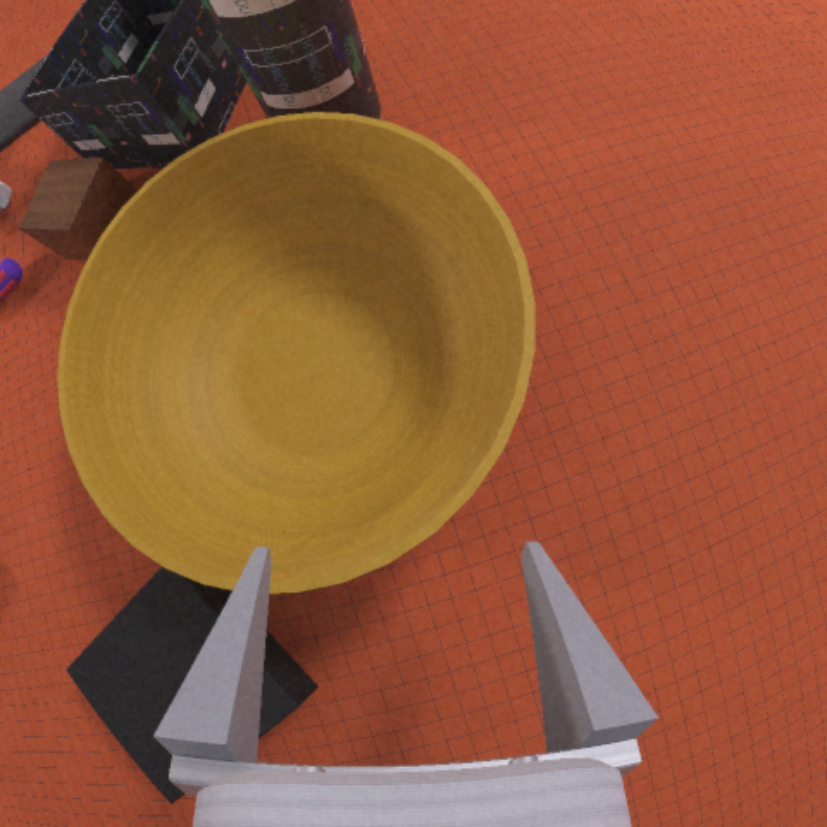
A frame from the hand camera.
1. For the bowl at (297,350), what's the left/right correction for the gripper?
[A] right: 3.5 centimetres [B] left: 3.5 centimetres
[B]
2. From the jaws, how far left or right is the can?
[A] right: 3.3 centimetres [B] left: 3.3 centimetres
[B]
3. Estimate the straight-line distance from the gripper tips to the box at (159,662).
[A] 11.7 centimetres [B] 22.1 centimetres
[A]
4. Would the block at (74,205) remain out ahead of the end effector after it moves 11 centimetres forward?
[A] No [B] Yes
[B]
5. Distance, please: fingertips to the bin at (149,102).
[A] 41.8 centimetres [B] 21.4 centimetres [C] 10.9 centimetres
[B]
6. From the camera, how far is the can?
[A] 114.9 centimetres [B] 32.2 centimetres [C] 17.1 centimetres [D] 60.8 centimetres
[C]
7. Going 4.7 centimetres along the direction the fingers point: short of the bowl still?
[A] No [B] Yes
[B]
